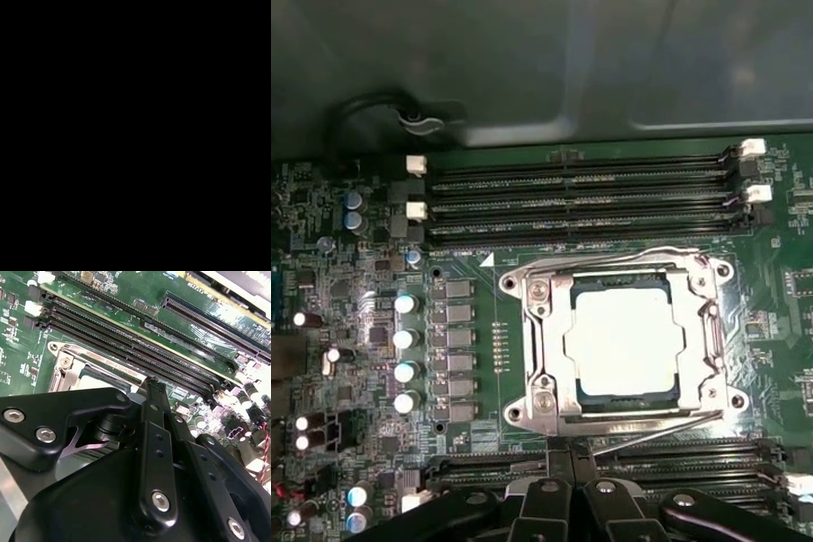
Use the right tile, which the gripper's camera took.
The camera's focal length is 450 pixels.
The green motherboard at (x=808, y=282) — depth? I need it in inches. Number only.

7.8

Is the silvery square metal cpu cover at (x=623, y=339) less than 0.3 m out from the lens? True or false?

True

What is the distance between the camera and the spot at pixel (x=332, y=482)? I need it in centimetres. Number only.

18.4

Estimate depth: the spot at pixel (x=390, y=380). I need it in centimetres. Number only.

19.0

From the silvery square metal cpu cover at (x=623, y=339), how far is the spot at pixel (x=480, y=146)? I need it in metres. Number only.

0.109

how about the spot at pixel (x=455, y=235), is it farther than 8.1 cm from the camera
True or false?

True

